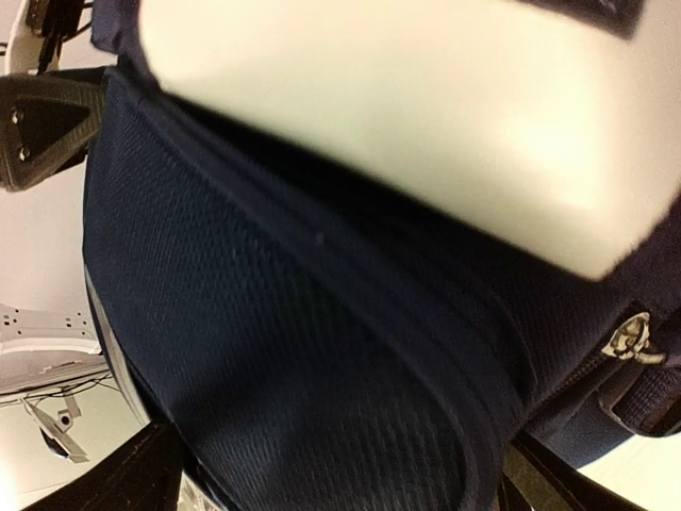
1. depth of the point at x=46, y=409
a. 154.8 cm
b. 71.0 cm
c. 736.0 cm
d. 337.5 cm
b
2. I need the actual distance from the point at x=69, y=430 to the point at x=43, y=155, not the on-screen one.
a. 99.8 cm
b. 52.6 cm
a
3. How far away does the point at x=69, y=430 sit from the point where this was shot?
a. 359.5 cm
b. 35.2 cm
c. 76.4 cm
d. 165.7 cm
c
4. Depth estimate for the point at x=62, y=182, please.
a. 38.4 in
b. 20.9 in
b
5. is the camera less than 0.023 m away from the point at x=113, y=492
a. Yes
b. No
b
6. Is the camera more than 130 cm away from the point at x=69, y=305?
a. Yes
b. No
b
